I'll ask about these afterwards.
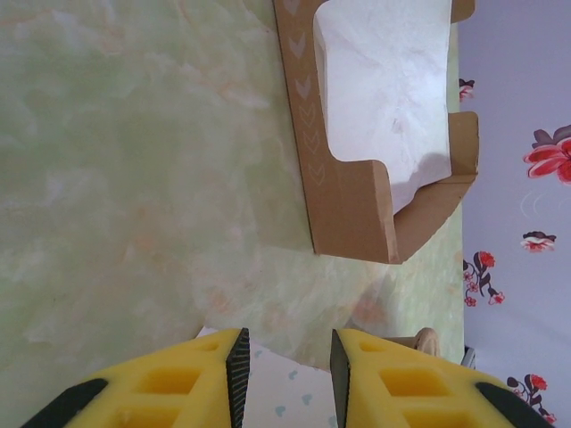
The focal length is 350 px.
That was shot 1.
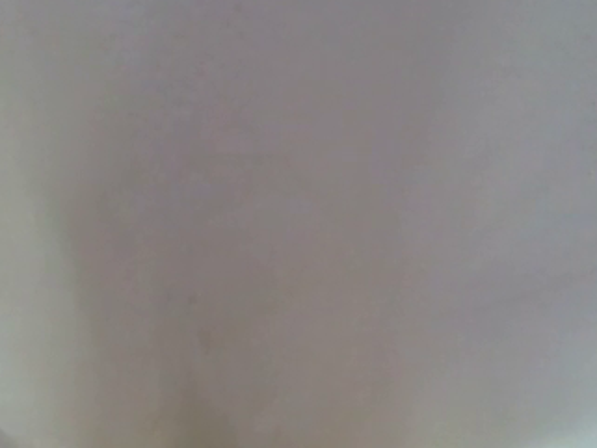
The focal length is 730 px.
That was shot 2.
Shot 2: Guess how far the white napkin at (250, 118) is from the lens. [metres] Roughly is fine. The distance from the camera to the white napkin at (250, 118) is 0.10 m.
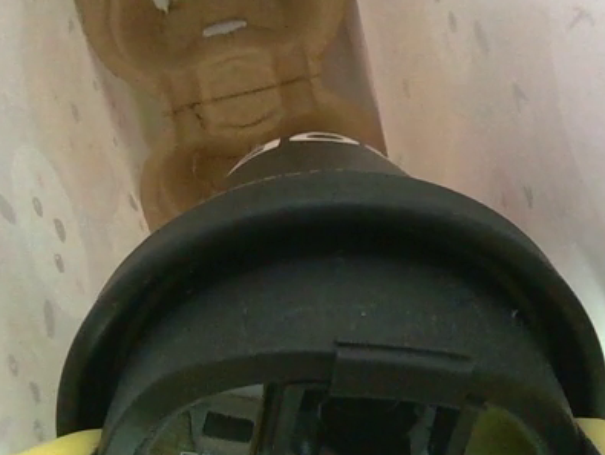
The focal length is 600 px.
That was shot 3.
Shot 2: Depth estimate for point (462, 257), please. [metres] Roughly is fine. The range from the camera to point (462, 257) is 0.11 m.
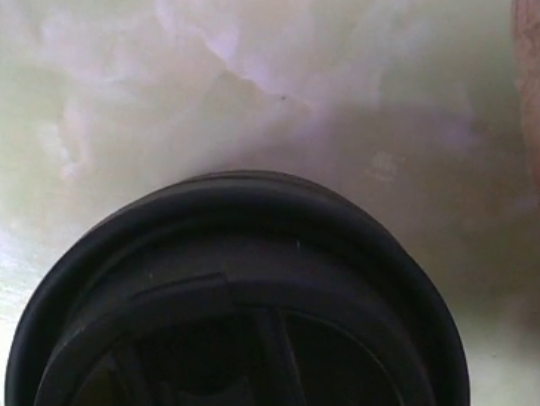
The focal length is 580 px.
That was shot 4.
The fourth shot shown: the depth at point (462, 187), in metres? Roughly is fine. From the look of it, point (462, 187) is 0.15 m from the camera.
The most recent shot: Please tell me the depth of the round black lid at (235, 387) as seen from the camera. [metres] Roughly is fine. The depth of the round black lid at (235, 387) is 0.09 m.
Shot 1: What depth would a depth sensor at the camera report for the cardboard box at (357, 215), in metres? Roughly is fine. Relative to the camera, the cardboard box at (357, 215) sits at a depth of 0.20 m.
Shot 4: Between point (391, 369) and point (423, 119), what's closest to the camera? Of the two, point (391, 369) and point (423, 119), the one nearest the camera is point (391, 369).
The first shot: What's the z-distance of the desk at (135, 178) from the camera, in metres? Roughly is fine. The range from the camera to the desk at (135, 178) is 0.14 m.
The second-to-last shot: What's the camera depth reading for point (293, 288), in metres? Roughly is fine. The distance between the lens and point (293, 288) is 0.08 m.
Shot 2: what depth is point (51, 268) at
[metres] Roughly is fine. From the lens, point (51, 268) is about 0.11 m away.
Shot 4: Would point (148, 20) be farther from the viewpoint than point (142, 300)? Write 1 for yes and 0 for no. 1
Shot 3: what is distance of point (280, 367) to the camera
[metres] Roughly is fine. The camera sees point (280, 367) at a depth of 0.07 m.
